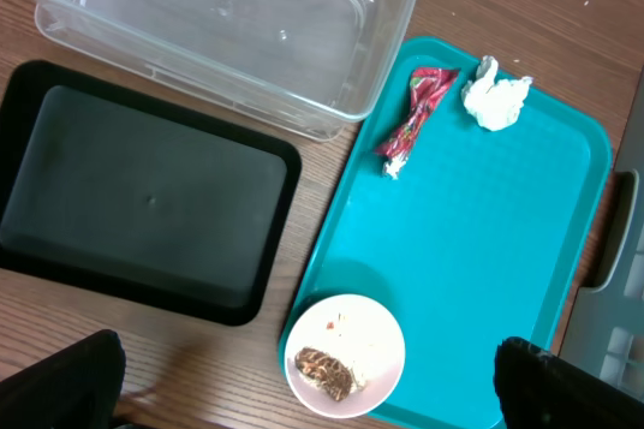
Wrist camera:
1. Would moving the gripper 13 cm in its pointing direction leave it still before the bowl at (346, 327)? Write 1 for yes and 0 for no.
1
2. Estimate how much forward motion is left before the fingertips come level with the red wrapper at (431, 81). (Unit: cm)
The red wrapper at (431, 81) is 37 cm ahead.
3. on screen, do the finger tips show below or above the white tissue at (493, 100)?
In the picture, the finger tips are below the white tissue at (493, 100).
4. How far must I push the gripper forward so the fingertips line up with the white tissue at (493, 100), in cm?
The white tissue at (493, 100) is 37 cm ahead.
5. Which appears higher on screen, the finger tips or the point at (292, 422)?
The finger tips are higher in the image.
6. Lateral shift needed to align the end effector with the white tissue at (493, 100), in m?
Estimate: 0.20 m to the right.
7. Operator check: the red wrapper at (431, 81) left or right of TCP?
Looks like right.
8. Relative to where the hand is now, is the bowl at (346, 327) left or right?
The answer is right.
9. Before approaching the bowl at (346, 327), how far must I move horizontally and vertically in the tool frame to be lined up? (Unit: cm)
You'd move 4 cm to the right and 21 cm down.
